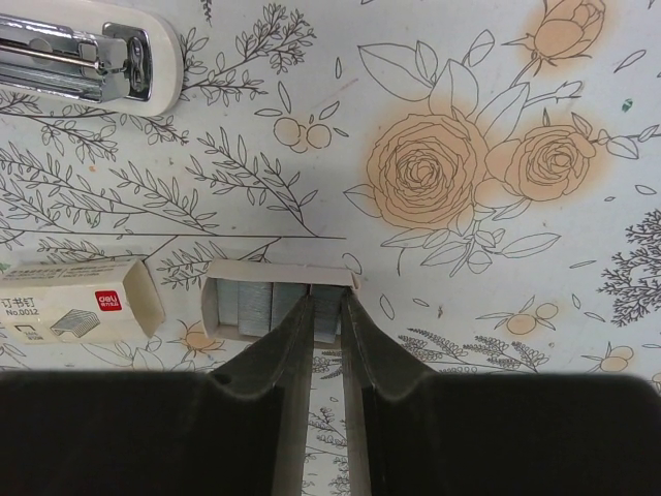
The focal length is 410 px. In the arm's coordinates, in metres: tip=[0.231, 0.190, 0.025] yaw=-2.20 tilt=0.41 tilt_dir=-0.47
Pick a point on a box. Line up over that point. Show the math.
Box: pixel (90, 302)
Where the gripper would land: (328, 297)
Offset right in the picture ≈ -0.086 m
Offset up in the picture ≈ 0.003 m
Picture right, in the arm's axes = (cos(yaw), sin(yaw)) = (cos(-2.20), sin(-2.20)) = (-0.589, -0.808)
Picture up, in the arm's axes = (-sin(yaw), cos(yaw)) = (0.808, -0.589)
Move = offset right × picture right + offset up × picture up = -0.086 × (-0.589, -0.808) + 0.003 × (0.808, -0.589) = (0.053, 0.068) m
Goal = tip + move = (0.231, 0.190) + (0.053, 0.068) = (0.284, 0.258) m
Length of the move = √(0.053² + 0.068²) = 0.086 m
Already lined up (within 0.02 m)? 0.086 ≥ 0.02, so no
